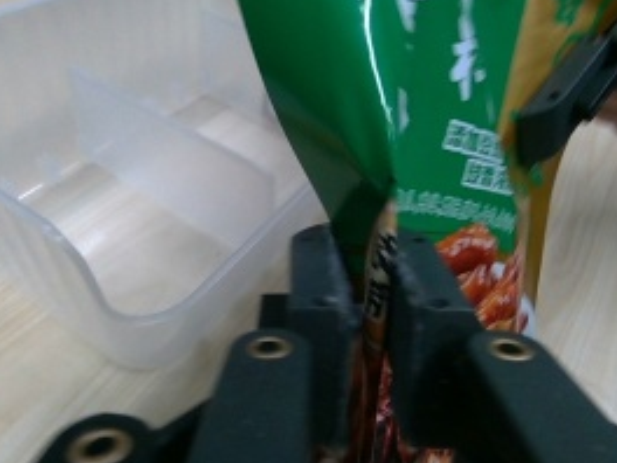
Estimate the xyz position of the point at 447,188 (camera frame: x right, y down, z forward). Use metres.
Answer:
(0.034, -0.011, 0.125)

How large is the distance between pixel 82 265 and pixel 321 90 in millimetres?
95

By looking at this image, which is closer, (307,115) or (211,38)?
(307,115)

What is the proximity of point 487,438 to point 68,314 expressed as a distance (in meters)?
0.18

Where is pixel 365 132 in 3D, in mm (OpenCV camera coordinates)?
(11, -19, 99)

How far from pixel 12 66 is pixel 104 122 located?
1.82 inches

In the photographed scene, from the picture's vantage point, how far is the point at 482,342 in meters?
0.07

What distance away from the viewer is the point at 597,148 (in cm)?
39.3

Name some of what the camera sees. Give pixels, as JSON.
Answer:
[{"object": "clear plastic divided tray", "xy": [54, 153]}]

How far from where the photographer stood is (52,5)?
0.759 feet

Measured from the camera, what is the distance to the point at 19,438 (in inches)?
7.38

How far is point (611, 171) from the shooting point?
37.4 cm

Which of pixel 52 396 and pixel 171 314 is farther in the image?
pixel 52 396

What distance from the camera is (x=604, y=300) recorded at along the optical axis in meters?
0.28

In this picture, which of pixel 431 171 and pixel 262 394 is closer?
pixel 262 394

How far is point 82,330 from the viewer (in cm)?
20.4

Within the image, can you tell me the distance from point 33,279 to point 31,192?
0.09m

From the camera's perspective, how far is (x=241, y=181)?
0.735 ft
